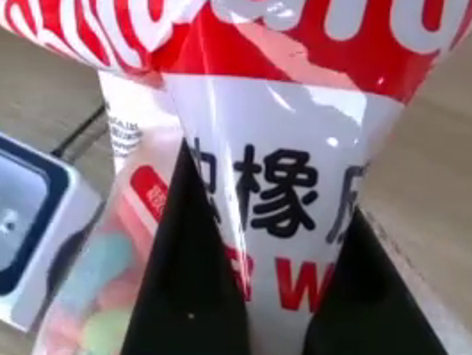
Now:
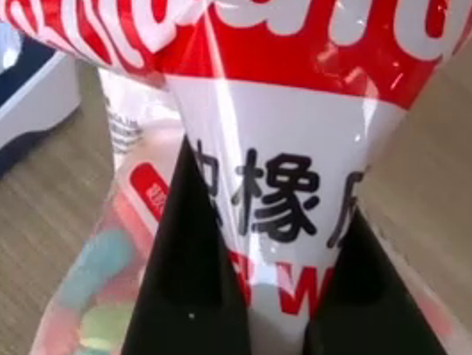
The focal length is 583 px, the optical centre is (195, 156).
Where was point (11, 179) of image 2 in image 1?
[73, 265]
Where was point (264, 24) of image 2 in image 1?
moved
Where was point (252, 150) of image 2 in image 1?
moved
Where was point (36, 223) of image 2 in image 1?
hidden
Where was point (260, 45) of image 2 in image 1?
moved
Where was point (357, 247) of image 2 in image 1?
on the gripper
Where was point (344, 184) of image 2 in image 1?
on the gripper
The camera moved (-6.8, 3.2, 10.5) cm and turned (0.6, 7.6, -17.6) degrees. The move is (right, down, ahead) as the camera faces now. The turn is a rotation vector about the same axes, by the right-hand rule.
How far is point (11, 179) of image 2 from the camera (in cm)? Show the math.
In image 1: (73, 265)
Lens distortion: small
Without the rotation = (73, 265) rotated by (-0.6, -7.6, 17.6) degrees = (-40, 220)
Parallax in x = -40 - 11 = -51 px
Pixels from centre = -40 - 195 = -235 px
Depth = (focal length · move right - pixels from centre · move ahead) / parallax = (583 · (-6.8) - (-235) · 10.5) / (-51) = (-3964.4 - (-2467.5)) / (-51) = -1496.9 / (-51) = 29.4 cm
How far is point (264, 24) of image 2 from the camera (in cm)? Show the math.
In image 1: it moved, so can't triangulate
Depth by eye ≈ 7.3 cm
